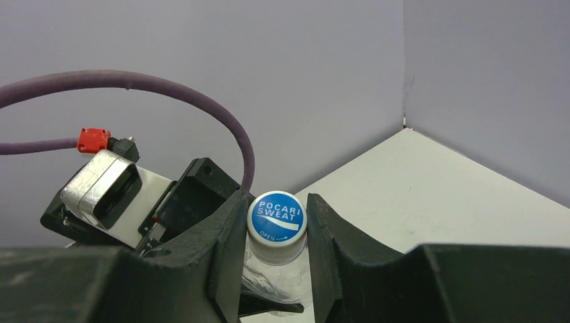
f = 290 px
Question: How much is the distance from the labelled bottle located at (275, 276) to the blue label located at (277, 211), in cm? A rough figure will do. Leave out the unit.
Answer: 5

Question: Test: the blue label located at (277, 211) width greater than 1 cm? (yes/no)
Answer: Yes.

